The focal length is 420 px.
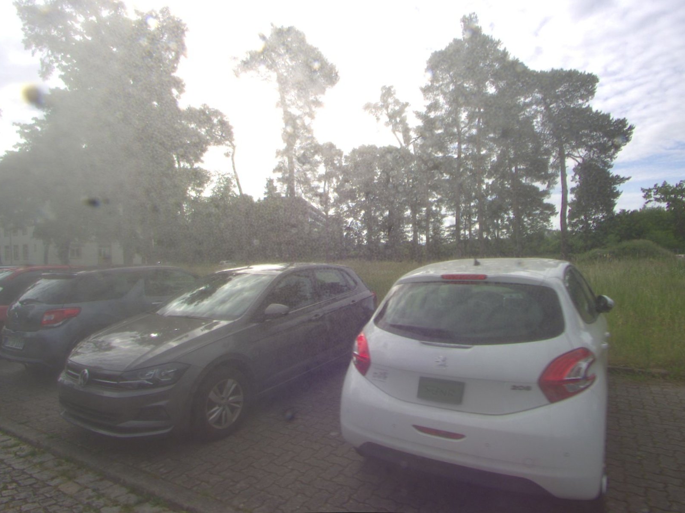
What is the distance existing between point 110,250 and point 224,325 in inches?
2864

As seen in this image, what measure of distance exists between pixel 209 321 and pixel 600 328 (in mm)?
3238

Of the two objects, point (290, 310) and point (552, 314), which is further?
point (290, 310)

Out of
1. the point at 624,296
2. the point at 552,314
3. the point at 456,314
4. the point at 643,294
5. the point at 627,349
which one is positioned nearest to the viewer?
the point at 552,314

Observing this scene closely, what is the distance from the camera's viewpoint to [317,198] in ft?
196

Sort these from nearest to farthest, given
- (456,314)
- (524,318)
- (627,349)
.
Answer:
(524,318), (456,314), (627,349)

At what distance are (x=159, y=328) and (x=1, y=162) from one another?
1685 cm

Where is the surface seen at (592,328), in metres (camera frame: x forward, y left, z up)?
(2.62, -1.58, -0.44)

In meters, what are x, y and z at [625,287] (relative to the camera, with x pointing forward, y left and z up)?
(9.53, -6.52, -0.68)

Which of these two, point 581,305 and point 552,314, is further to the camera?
point 581,305

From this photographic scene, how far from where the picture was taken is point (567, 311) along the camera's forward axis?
2487mm

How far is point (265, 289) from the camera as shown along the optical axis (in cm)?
441

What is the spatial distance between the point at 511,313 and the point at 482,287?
25cm

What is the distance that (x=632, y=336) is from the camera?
5689 millimetres

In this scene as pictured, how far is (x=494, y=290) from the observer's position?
2710 mm

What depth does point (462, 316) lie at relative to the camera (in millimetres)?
2798

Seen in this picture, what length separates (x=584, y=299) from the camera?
3100 millimetres

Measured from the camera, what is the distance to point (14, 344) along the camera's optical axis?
18.1ft

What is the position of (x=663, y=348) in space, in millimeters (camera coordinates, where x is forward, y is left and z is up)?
(5306, -4130, -1142)

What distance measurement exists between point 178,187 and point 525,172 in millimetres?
39844

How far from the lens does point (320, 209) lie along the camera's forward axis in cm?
6192

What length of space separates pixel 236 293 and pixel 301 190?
57.0 meters

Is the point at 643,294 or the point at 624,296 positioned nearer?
the point at 643,294
